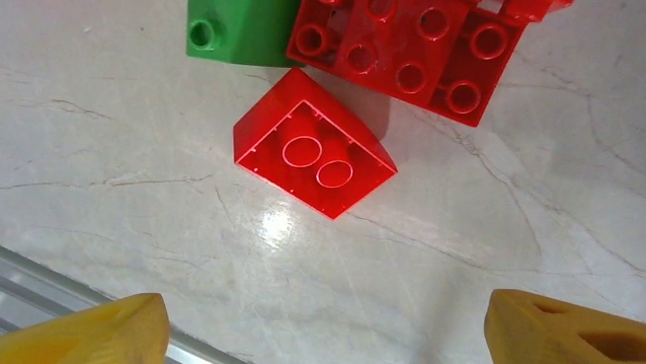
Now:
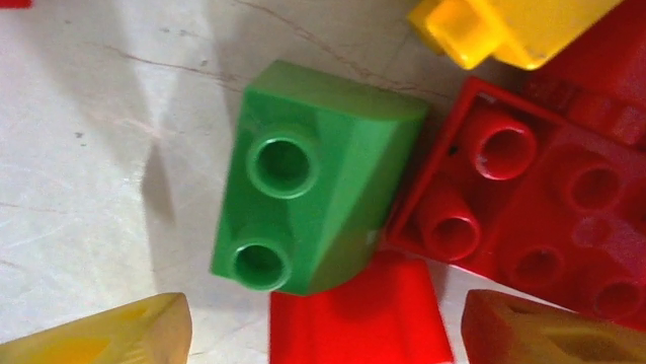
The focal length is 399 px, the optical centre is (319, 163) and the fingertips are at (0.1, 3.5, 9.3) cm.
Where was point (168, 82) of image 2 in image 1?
out of view
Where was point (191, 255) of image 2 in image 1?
[200, 100]
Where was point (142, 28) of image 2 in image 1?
out of view
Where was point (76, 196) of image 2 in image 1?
[141, 67]
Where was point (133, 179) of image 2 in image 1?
[169, 53]
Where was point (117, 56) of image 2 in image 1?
out of view
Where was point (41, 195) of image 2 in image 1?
[124, 69]
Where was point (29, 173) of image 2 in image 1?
[119, 56]
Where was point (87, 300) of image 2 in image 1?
[147, 139]
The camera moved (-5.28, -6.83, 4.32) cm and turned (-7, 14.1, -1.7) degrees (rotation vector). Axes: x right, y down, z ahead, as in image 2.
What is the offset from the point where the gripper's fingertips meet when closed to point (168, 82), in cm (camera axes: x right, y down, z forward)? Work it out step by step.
Match in image 1: out of view, so can't triangulate
Estimated depth ≈ 8.1 cm
Right of the camera = (x - centre x) × depth / focal length = (168 - 319) × 8.1 / 399 = -3.1 cm
Down from the camera = (y - centre y) × depth / focal length = (82 - 163) × 8.1 / 399 = -1.6 cm
From the fingertips = (right, down, depth) - fingertips = (-3.1, -1.6, 8.1) - (0.1, 3.5, 9.3) = (-3.2, -5.1, -1.2) cm
Would closing now pinch that exact spot? no
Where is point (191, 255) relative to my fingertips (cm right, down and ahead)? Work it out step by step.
Match in image 1: (200, 100)
Lens distortion: small
With the camera's turn undone = (200, 100) rotated by (7, -14.1, 1.7) degrees = (79, 32)
Disparity in y = 32 - 255 = -223 px
Pixels from centre = 32 - 163 = -131 px
Depth = (focal length × move down - pixels from centre × move ahead) / disparity = (399 × (-6.83) - (-131) × 4.32) / (-223) = (-2725.17 - (-565.92)) / (-223) = -2159.25 / (-223) = 9.7 cm
Right of the camera = (x - centre x) × depth / focal length = (191 - 319) × 9.7 / 399 = -3.1 cm
Down from the camera = (y - centre y) × depth / focal length = (255 - 163) × 9.7 / 399 = 2.2 cm
From the fingertips = (right, down, depth) - fingertips = (-3.1, 2.2, 9.7) - (0.1, 3.5, 9.3) = (-3.2, -1.3, 0.4) cm
Would closing now pinch that exact spot? maybe
